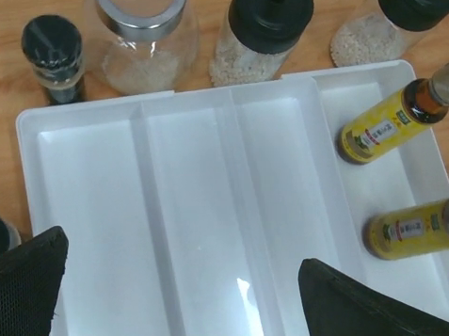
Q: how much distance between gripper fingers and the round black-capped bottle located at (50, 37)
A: Approximately 0.208m.
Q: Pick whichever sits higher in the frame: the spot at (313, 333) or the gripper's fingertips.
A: The gripper's fingertips.
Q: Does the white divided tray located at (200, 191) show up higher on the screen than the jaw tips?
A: Yes.
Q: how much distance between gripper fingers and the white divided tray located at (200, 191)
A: Approximately 0.231m.
